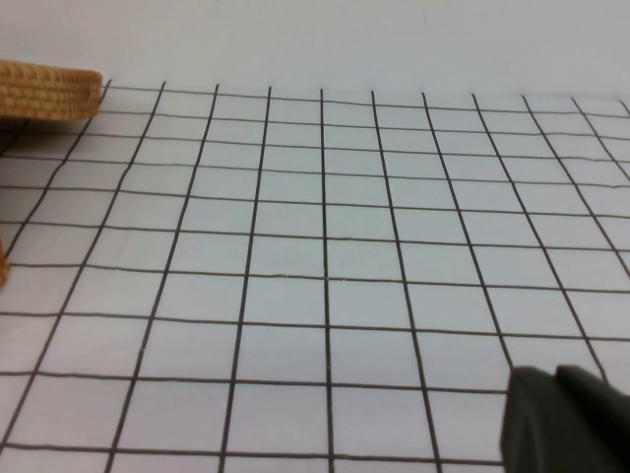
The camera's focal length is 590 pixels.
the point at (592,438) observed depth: 88 millimetres
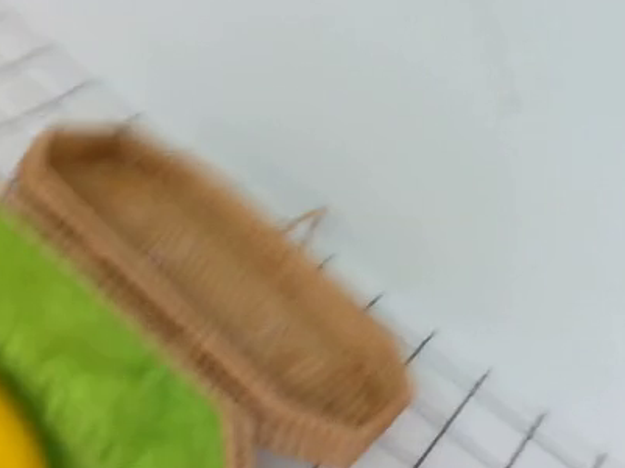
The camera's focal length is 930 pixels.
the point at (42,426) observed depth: 438 millimetres
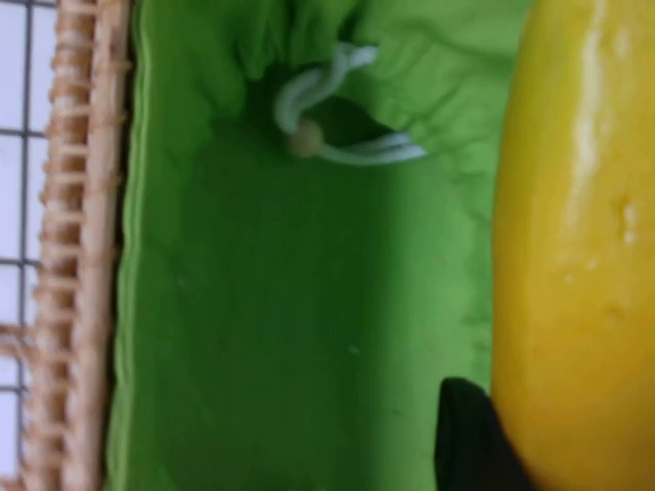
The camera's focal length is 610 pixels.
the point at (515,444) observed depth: 91 millimetres
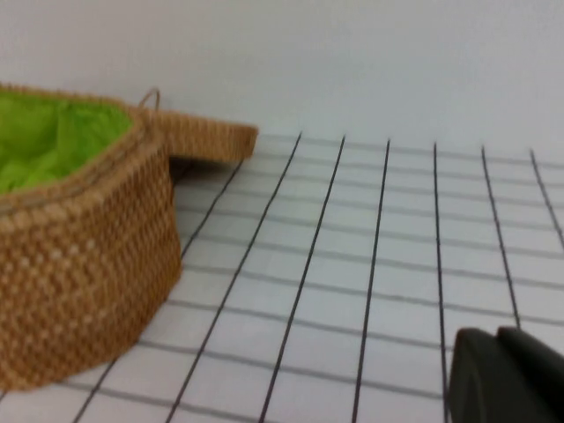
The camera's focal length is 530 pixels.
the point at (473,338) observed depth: 108 millimetres
